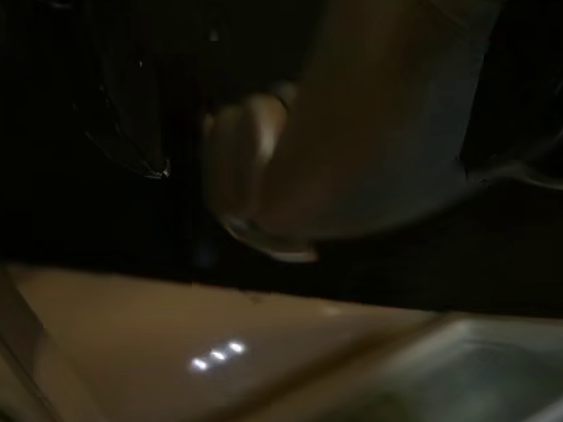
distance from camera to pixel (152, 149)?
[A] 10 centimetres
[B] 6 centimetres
[A]
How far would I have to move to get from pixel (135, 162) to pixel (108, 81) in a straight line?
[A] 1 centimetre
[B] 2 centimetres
[B]
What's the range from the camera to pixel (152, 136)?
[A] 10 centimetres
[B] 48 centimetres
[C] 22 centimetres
[A]
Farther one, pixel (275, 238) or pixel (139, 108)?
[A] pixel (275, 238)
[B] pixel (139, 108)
[A]
